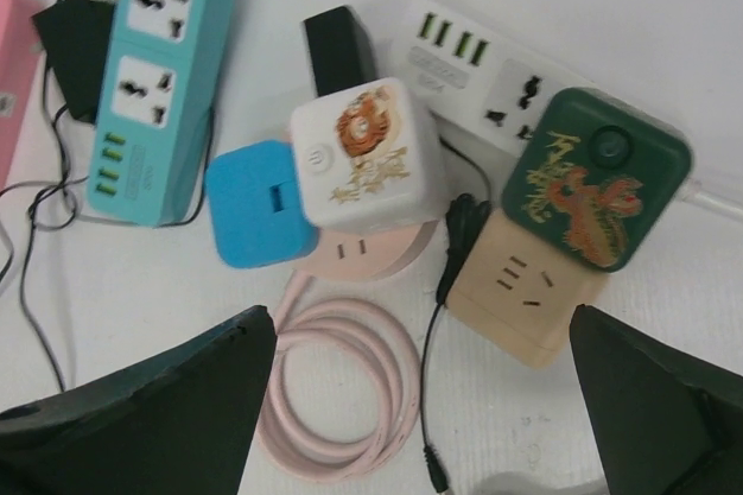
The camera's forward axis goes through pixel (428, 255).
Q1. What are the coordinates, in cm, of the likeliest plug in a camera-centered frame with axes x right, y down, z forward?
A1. (2.0, -1.9, 27.7)

